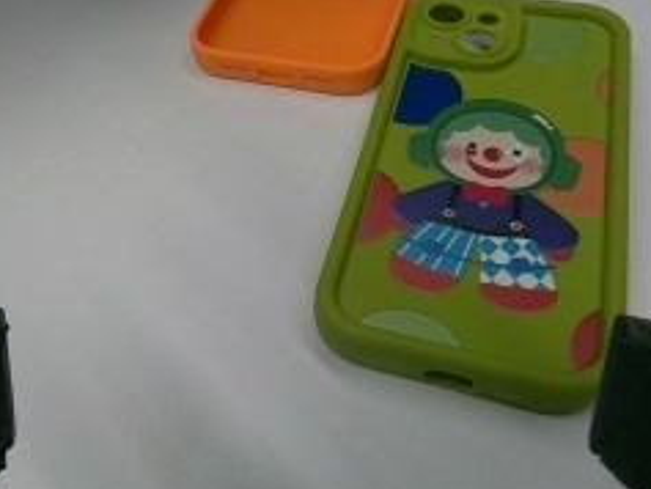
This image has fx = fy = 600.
Q: Need the closer of the orange phone case at x=300, y=15 and the green clown phone case at x=471, y=295 to the camera.
A: green clown phone case
Q: How wide is the green clown phone case at x=471, y=295 from the gripper's point of view (m)?
A: 0.074
Q: how far is it the green clown phone case at x=471, y=295 to the orange phone case at x=300, y=15
(in m)
A: 0.144
